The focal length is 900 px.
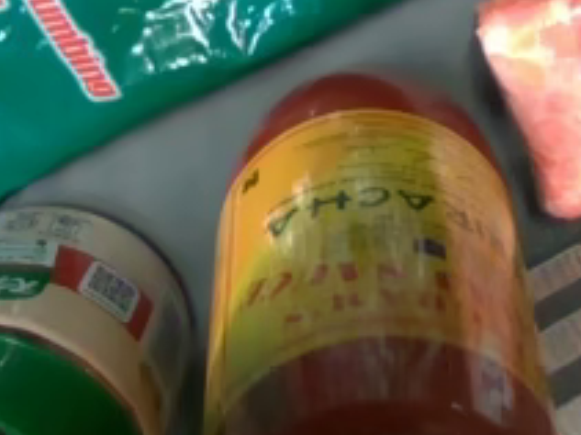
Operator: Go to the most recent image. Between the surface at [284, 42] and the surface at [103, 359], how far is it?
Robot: about 7.9 centimeters
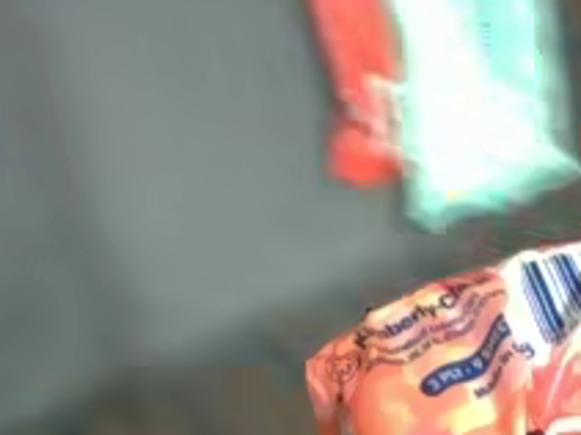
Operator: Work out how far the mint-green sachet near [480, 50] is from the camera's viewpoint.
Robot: about 34.7 centimeters
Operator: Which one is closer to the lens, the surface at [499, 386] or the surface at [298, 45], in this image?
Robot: the surface at [499, 386]
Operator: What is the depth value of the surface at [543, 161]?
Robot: about 36.1 centimeters
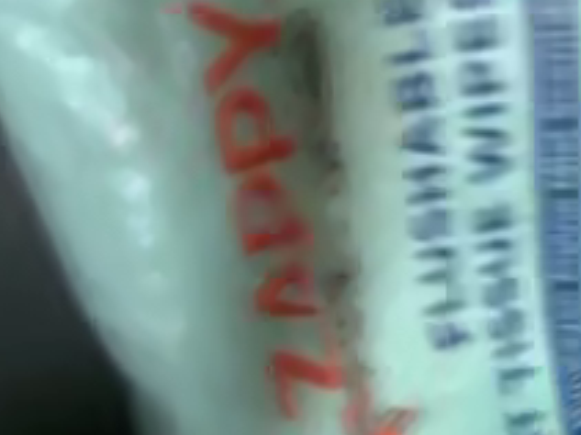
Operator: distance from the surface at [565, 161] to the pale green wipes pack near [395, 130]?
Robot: about 1.7 centimeters
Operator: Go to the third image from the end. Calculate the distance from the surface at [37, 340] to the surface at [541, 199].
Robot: about 11.2 centimeters
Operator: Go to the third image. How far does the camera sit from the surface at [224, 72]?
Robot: about 6.6 centimeters
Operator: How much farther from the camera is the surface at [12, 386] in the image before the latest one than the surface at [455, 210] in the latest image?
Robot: 25.4 centimeters
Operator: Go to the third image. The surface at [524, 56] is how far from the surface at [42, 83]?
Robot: about 3.7 centimeters
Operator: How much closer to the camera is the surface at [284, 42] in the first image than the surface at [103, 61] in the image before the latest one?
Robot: 11.2 centimeters
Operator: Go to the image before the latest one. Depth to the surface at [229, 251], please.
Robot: about 34.7 centimeters
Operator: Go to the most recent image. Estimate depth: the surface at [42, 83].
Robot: about 6.7 centimeters
